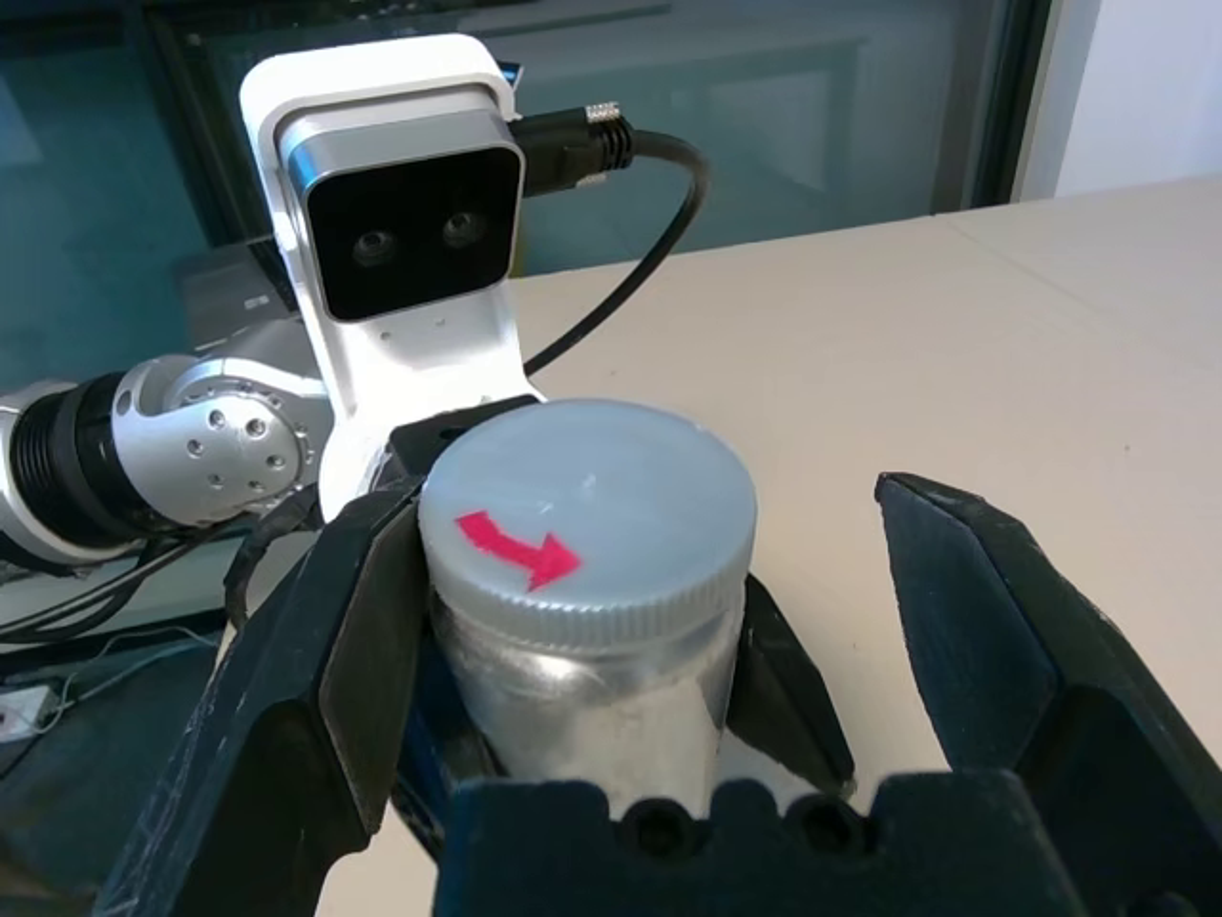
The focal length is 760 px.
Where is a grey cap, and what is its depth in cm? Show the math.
Location: (587, 526)
Opposite edges: (421, 525), (755, 525)
Size in the image = 755 − 421 = 334 px
True size ≈ 5.1 cm
Distance from the camera = focal length × true size ÷ size in the image = 760 × 5.1 ÷ 334 = 11.6 cm
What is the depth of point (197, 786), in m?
0.07
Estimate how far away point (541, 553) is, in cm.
11.1
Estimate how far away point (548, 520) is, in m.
0.12
